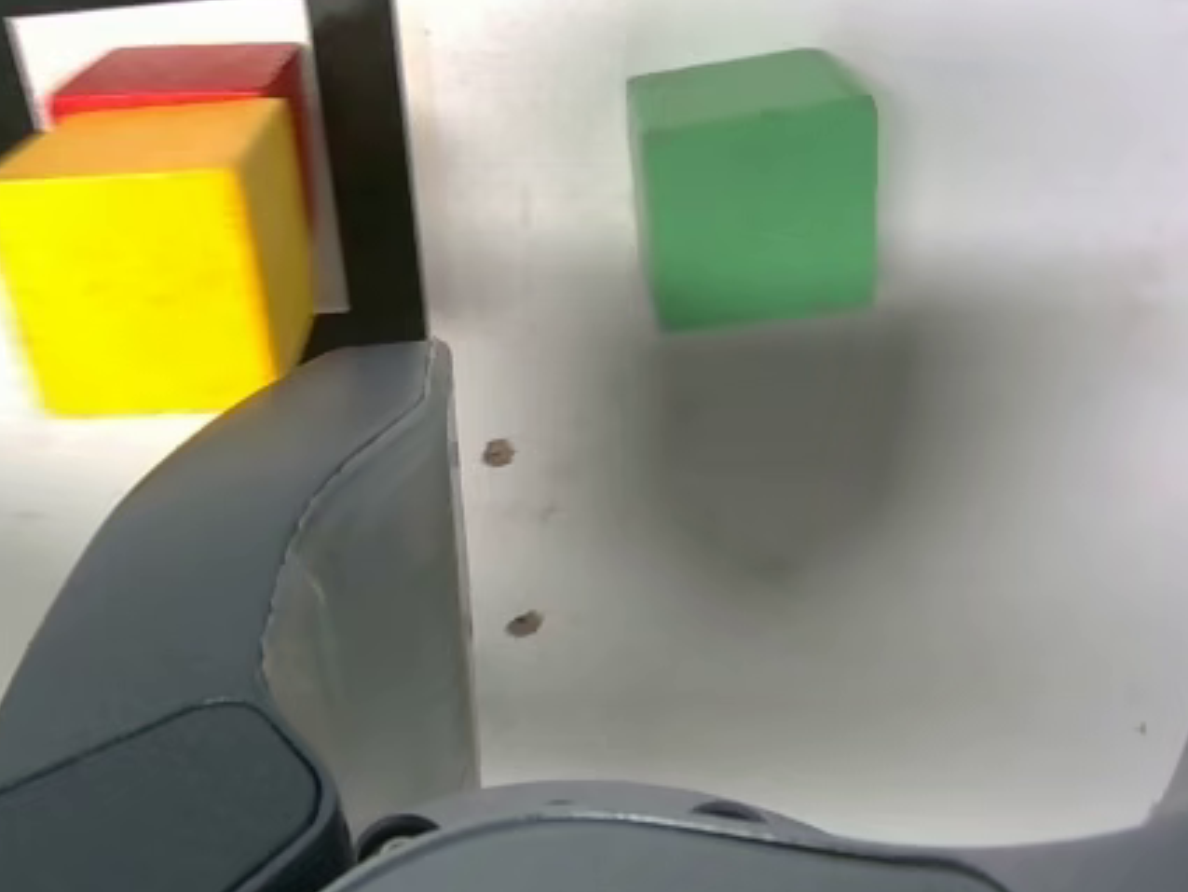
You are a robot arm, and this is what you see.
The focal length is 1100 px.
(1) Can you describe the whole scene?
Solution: Three coloured blocks, one yellow, one red and one green, sit on a pale surface. The red one is partly hidden behind the yellow one, near a black frame-like border. Dark grey gripper parts fill the lower left and bottom edge.
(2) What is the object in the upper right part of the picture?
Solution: It is a green block shaped like a cube.
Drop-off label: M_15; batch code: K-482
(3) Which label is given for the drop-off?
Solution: M_15
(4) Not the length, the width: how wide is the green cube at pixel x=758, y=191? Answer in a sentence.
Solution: The true width of the green cube at pixel x=758, y=191 is 4.2 cm.
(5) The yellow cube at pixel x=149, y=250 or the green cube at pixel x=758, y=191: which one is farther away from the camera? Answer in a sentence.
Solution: Checking the yellow cube at pixel x=149, y=250 against the green cube at pixel x=758, y=191, the farther from the camera turns out to be the green cube.
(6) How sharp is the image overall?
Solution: The image is somewhat soft and blurry.
